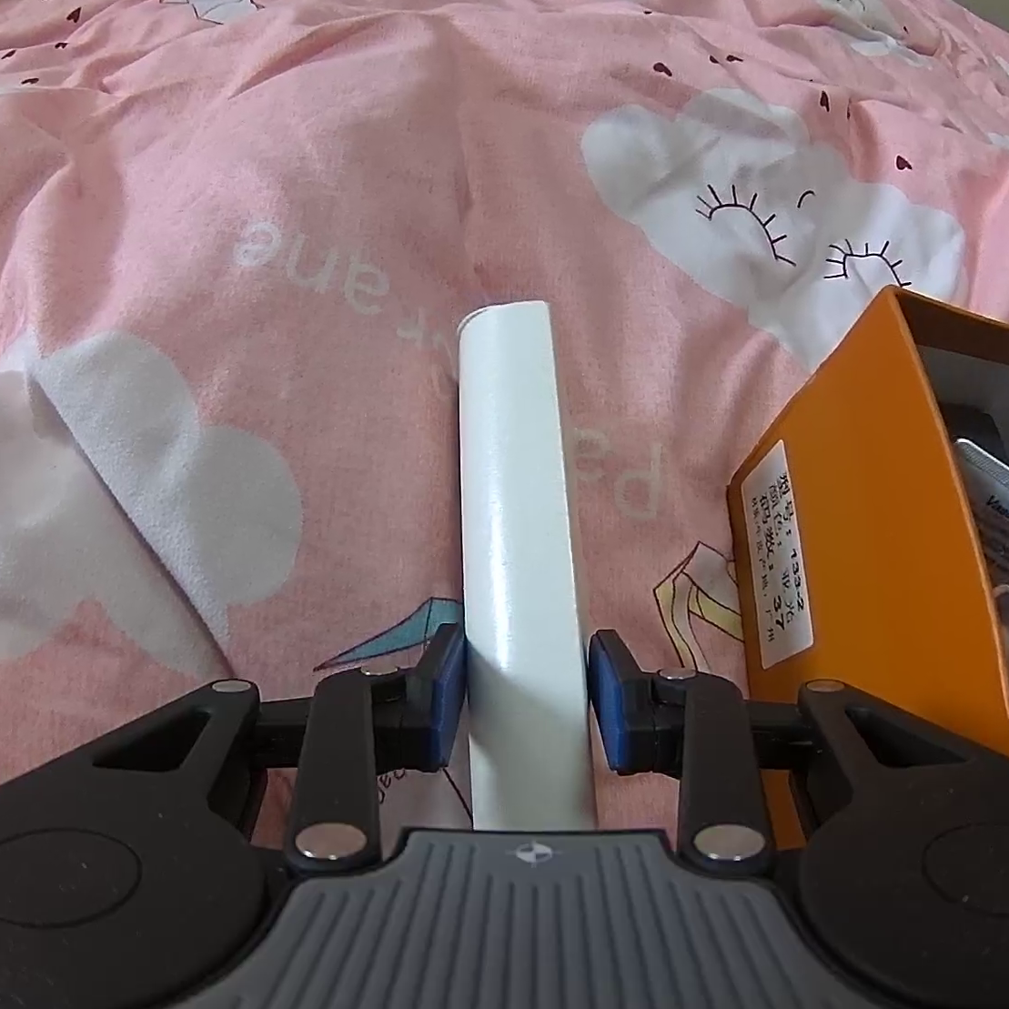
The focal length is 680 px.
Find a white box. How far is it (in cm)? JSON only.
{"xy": [519, 511], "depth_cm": 15.3}
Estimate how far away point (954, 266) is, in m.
0.325
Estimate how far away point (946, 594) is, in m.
0.131
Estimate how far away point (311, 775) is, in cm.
7.2
